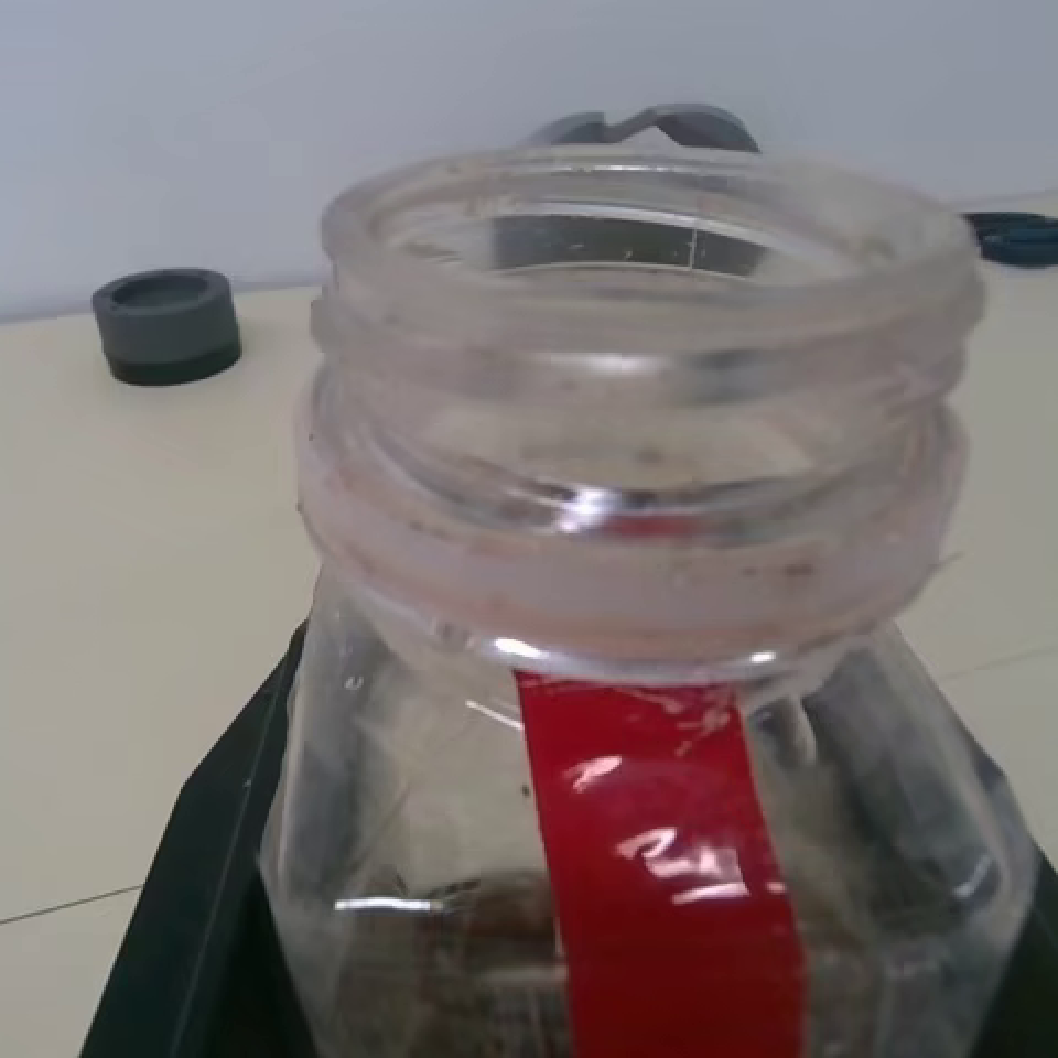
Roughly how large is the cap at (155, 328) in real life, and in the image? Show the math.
True span: about 6.8 cm
Opposite edges: (101, 339), (233, 313)
Apparent span = sqrt((233 - 101)^2 + (339 - 313)^2) = 135 px
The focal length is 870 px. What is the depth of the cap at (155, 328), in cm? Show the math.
Depth = focal length * true span / apparent span = 870 * 6.8 / 135 = 43.8 cm
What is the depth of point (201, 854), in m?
0.066
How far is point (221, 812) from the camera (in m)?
0.070
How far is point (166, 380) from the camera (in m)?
0.423
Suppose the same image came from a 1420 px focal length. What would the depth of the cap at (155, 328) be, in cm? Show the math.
Depth = focal length * true span / apparent span = 1420 * 6.8 / 135 = 71.5 cm
